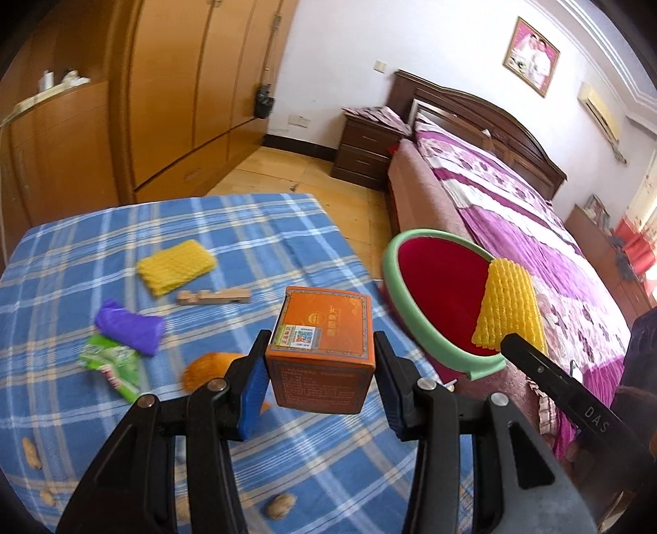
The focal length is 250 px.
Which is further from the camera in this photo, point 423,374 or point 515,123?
point 515,123

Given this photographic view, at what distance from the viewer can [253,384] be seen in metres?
0.081

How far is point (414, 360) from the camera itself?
0.245 m

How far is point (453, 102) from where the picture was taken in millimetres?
1518

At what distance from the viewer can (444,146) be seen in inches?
57.82

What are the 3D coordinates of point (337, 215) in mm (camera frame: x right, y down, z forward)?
(75, -341, 1488)

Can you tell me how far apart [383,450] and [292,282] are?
0.200 meters

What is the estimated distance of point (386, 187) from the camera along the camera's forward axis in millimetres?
1847

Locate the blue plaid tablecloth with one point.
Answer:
(82, 247)

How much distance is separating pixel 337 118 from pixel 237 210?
1.892 meters

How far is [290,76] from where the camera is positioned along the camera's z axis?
62.18 inches

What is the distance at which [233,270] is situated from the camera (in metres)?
0.276

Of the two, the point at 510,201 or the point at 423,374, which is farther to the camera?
the point at 510,201

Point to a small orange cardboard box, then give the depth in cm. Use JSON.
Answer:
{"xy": [322, 335], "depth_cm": 10.1}

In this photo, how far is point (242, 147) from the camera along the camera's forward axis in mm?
1556

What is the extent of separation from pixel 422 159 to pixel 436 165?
0.130 metres

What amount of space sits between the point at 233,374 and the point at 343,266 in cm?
25.5

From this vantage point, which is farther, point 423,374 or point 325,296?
point 423,374

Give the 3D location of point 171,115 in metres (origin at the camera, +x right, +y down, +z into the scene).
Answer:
(-0.571, -0.578, 0.671)
